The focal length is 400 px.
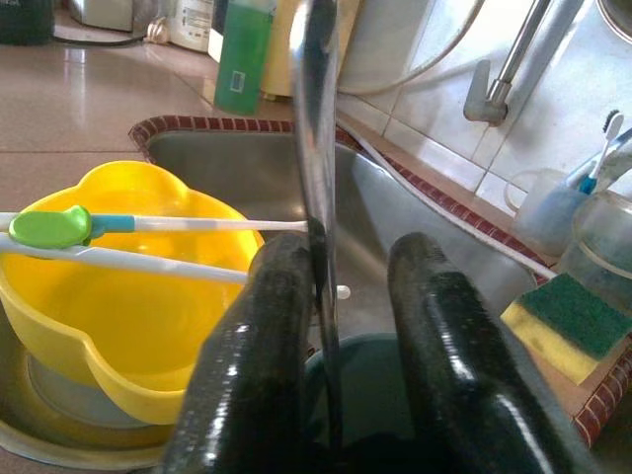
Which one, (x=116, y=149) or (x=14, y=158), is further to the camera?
(x=116, y=149)

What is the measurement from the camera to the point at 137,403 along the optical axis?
0.13 m

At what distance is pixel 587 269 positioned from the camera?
37.1 centimetres

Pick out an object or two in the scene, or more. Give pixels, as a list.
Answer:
- blue cup [364,389]
- thin metal utensil handle [317,167]

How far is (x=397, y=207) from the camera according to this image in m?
0.56

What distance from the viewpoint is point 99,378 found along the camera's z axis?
131mm

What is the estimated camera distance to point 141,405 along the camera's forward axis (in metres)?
0.13

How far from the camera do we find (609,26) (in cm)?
43.2

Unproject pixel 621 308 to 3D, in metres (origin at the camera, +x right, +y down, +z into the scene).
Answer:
(0.273, 0.067, 0.355)

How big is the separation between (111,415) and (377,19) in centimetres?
67.6

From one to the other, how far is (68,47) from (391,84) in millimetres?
503

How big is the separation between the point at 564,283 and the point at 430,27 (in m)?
0.43

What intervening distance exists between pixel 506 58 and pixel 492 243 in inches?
9.17

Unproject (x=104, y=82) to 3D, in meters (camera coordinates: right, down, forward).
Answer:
(-0.280, -0.199, 0.521)

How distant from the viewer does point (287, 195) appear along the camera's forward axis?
2.108ft

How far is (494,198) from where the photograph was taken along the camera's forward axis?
1.809ft

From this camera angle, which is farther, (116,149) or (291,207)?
(291,207)

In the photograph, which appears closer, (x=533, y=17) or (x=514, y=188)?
(x=533, y=17)
